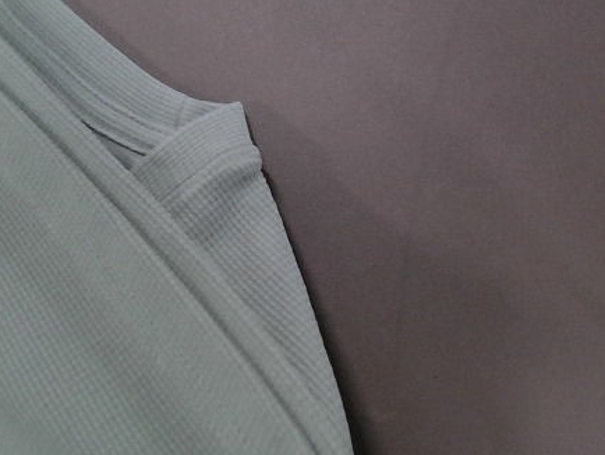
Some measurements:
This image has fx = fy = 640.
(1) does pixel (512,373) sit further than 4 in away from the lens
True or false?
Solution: true
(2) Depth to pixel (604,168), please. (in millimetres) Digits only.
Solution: 202
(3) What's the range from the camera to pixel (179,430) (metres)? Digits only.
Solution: 0.189
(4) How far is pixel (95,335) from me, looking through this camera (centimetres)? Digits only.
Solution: 20.2
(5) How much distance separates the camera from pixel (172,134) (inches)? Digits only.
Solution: 8.6
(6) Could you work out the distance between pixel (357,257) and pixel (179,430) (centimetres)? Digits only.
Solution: 7.8
